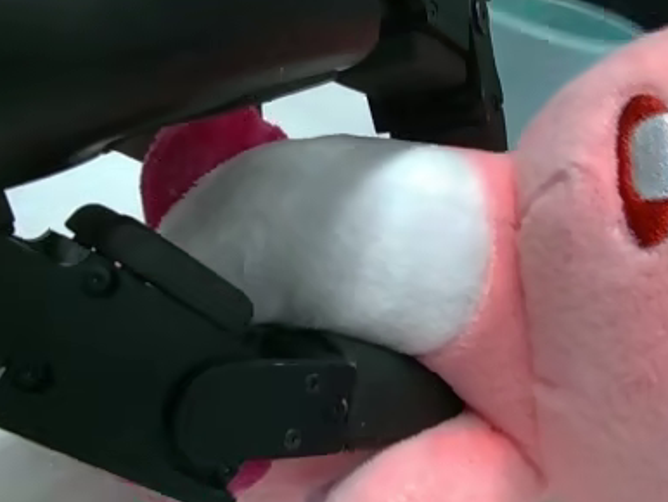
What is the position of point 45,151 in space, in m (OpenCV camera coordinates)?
(-0.027, -0.010, 0.067)

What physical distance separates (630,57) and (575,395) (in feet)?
0.159

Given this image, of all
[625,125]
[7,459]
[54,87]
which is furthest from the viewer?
[7,459]

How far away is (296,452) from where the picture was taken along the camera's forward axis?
0.094m

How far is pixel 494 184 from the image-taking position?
3.92 inches

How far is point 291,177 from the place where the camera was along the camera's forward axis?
0.338 ft

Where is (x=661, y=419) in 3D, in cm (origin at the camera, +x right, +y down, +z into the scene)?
(4.0, 2.1, 8.0)

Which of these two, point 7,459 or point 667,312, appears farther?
point 7,459

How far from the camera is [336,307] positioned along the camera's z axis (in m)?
0.098

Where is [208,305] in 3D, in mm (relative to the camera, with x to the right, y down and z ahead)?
(-16, 7, 91)

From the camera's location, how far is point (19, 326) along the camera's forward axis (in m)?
0.078

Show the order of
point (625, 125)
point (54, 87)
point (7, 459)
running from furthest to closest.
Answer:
point (7, 459)
point (625, 125)
point (54, 87)

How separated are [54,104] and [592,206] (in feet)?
0.209

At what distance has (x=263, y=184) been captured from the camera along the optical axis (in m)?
0.104

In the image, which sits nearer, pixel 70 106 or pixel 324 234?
pixel 70 106

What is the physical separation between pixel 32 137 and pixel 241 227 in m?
0.041

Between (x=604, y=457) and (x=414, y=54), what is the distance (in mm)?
75

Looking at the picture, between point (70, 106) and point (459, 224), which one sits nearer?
point (70, 106)

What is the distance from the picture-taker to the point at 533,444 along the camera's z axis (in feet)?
0.325

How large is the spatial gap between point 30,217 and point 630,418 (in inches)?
9.25

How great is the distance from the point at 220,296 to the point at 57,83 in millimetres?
37

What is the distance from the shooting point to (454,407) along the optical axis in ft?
0.349

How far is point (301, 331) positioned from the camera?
100 mm
